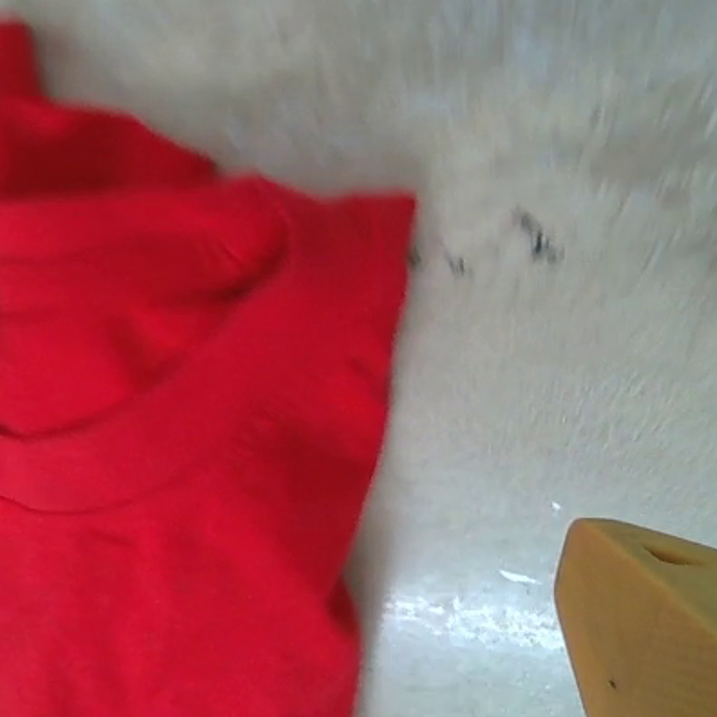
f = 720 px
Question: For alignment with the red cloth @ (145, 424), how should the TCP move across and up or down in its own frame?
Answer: You'd move 2.5 cm to the left and 2.1 cm down.

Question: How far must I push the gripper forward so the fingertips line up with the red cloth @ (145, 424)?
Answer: Roughly 5.5 cm ahead of the tips.

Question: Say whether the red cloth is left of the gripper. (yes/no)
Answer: yes

